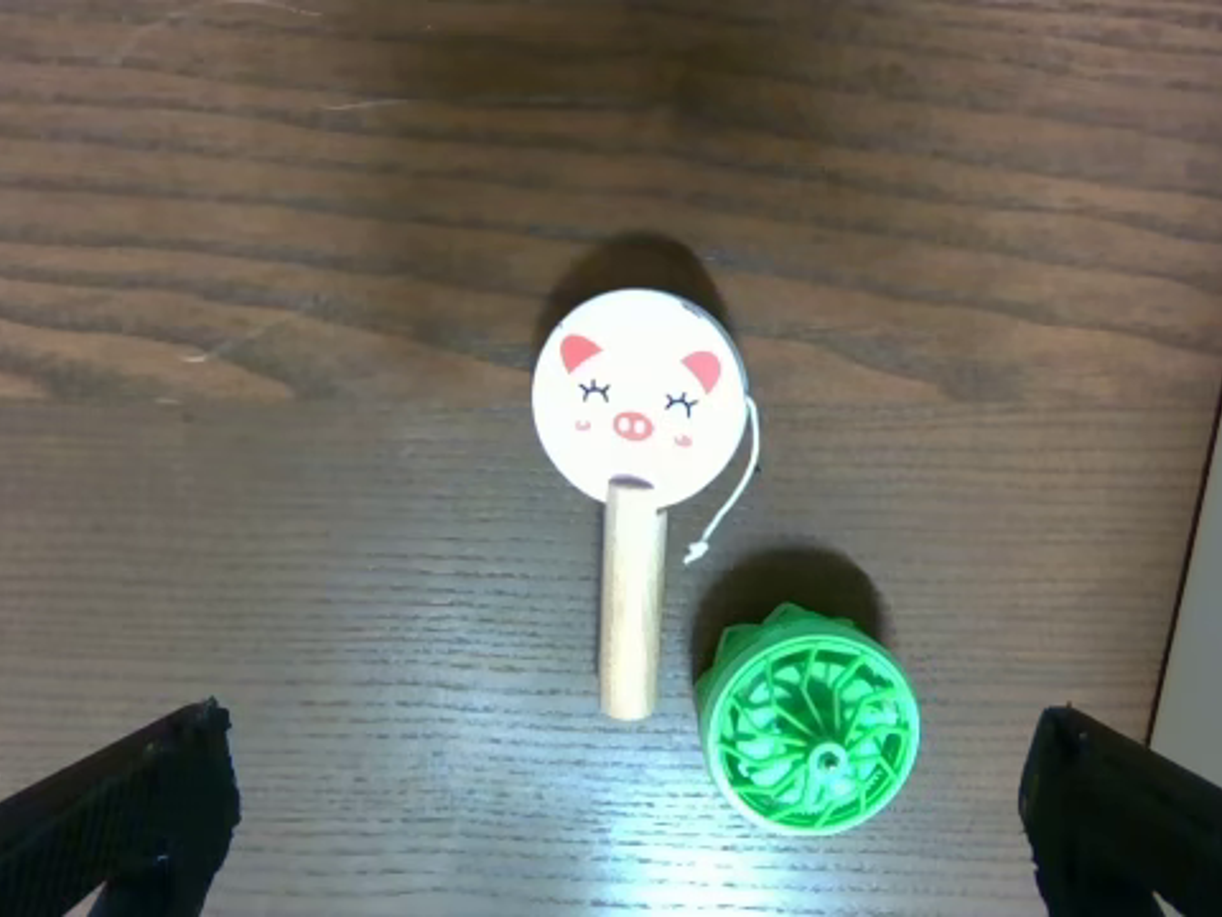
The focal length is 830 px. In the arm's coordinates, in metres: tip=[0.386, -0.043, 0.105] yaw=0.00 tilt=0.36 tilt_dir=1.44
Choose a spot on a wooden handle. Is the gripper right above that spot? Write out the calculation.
Wooden handle: at (637, 520)
Going straight down, the gripper lands at: (591, 546)
Gap right in the picture ≈ 0.010 m
Gap up in the picture ≈ 0.010 m
Picture right, in the arm's axes = (cos(yaw), sin(yaw)) = (cos(0.00), sin(0.00)) = (1.000, 0.000)
Picture up, in the arm's axes = (-sin(yaw), cos(yaw)) = (0.000, 1.000)
Move = gap right * picture right + gap up * picture up = 0.010 * (1.000, 0.000) + 0.010 * (0.000, 1.000) = (0.010, 0.010) m
Goal = tip + move = (0.386, -0.043) + (0.010, 0.010) = (0.396, -0.033) m
Distance to move = sqrt(0.010^2 + 0.010^2) = 0.014 m
Lined up (within 0.02 m)? 0.014 < 0.02, so yes
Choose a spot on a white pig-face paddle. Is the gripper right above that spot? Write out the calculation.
White pig-face paddle: at (642, 406)
Going straight down, the gripper lands at: (591, 546)
Gap right in the picture ≈ 0.011 m
Gap up in the picture ≈ 0.037 m
Picture right, in the arm's axes = (cos(yaw), sin(yaw)) = (cos(0.00), sin(0.00)) = (1.000, 0.000)
Picture up, in the arm's axes = (-sin(yaw), cos(yaw)) = (0.000, 1.000)
Move = gap right * picture right + gap up * picture up = 0.011 * (1.000, 0.000) + 0.037 * (0.000, 1.000) = (0.011, 0.037) m
Goal = tip + move = (0.386, -0.043) + (0.011, 0.037) = (0.397, -0.006) m
Distance to move = sqrt(0.011^2 + 0.037^2) = 0.039 m
Lined up (within 0.02 m)? 0.039 >= 0.02, so no
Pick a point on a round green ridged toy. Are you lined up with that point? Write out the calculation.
Round green ridged toy: at (805, 701)
Going straight down, the gripper lands at: (591, 546)
Gap right in the picture ≈ 0.049 m
Gap up in the picture ≈ -0.031 m
Picture right, in the arm's axes = (cos(yaw), sin(yaw)) = (cos(0.00), sin(0.00)) = (1.000, 0.000)
Picture up, in the arm's axes = (-sin(yaw), cos(yaw)) = (0.000, 1.000)
Move = gap right * picture right + gap up * picture up = 0.049 * (1.000, 0.000) + (-0.031) * (0.000, 1.000) = (0.049, -0.031) m
Goal = tip + move = (0.386, -0.043) + (0.049, -0.031) = (0.435, -0.074) m
Distance to move = sqrt(0.049^2 + (-0.031)^2) = 0.058 m
Lined up (within 0.02 m)? 0.058 >= 0.02, so no
